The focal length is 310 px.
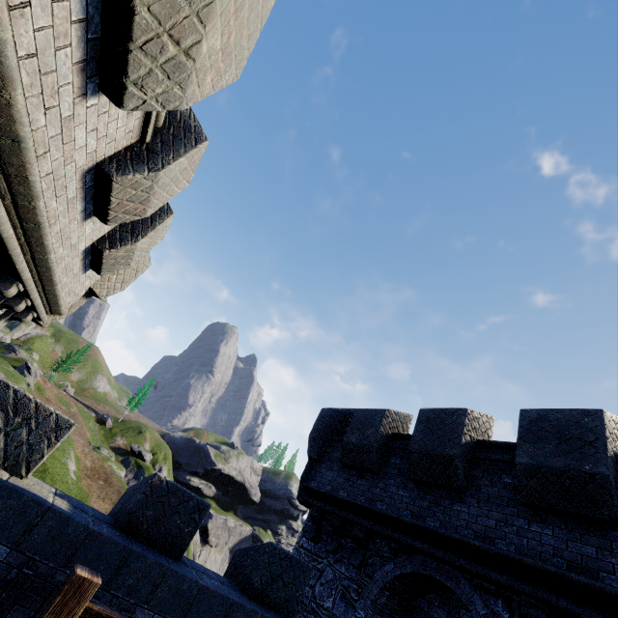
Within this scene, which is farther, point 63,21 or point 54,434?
point 54,434

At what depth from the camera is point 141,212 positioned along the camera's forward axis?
5.35m

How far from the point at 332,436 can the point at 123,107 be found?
10722 millimetres

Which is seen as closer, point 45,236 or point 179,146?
point 45,236

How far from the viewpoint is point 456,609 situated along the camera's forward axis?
668cm

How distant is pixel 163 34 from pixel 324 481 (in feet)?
35.8

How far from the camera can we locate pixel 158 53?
9.18ft

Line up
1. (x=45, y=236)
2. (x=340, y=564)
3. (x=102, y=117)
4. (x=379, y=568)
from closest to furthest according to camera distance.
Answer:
(x=102, y=117) → (x=45, y=236) → (x=379, y=568) → (x=340, y=564)

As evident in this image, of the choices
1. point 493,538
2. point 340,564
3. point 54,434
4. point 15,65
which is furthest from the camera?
point 340,564

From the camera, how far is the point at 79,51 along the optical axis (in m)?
2.62

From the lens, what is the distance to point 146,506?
5648 mm

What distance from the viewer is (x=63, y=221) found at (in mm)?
4527

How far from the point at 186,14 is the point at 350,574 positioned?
10.7 m

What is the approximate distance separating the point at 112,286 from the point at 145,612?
727cm

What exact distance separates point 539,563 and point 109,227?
973 centimetres

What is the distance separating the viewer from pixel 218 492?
72.2m

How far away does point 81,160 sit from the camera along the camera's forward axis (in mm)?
3775

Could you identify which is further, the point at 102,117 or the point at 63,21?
the point at 102,117

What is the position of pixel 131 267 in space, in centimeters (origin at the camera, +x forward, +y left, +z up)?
(907, 520, 120)

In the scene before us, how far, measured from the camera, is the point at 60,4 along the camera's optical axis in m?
2.20

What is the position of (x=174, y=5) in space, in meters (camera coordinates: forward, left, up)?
(2.48, 1.08, 2.44)

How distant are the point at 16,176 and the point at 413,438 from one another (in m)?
8.81

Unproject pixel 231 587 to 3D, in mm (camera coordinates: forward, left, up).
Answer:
(6168, 1552, -5561)
